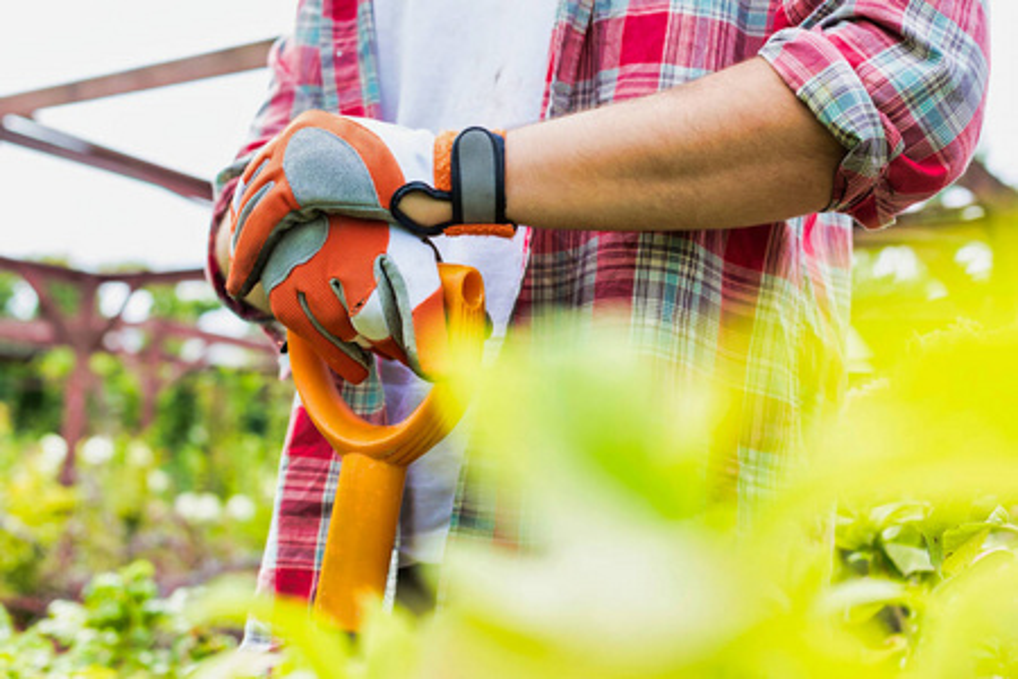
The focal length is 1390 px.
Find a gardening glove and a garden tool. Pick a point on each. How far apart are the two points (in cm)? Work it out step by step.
Gardening glove: pixel (360, 182), depth ≈ 92.7 cm
Garden tool: pixel (383, 451), depth ≈ 93.3 cm
Offset in the image plane ≈ 18.1 cm
Depth offset = 93.3 − 92.7 = 0.6 cm
Total distance = √(offset in the image plane² + depth offset²) = √(18.1² + 0.6²) = 18.1 cm
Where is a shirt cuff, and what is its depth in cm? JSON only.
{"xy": [840, 118], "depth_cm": 84.5}
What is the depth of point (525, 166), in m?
0.926
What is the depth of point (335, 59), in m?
1.170
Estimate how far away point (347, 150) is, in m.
0.931
